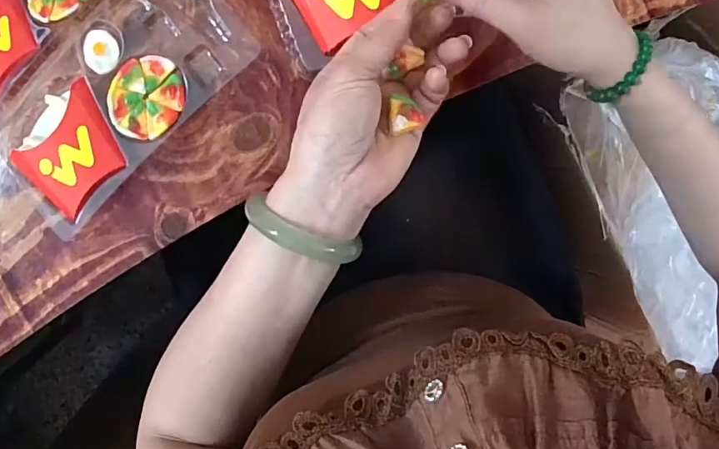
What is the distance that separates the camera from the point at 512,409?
204 millimetres

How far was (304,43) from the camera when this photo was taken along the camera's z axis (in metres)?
0.325

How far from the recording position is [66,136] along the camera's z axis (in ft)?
1.011

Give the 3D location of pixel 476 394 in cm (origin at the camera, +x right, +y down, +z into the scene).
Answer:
(5.0, 7.5, 21.3)

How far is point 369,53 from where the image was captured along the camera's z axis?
0.263m

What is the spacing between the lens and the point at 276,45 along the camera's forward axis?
0.338m

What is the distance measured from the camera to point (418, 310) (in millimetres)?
421

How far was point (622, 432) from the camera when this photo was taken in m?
0.188

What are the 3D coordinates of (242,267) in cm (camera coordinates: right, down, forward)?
(-6.8, 2.4, 28.9)

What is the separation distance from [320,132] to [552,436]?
0.184 m

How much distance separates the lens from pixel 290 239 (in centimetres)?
28.3

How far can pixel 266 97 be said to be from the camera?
347 mm

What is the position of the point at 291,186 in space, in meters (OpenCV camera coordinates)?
(-0.036, -0.020, 0.271)
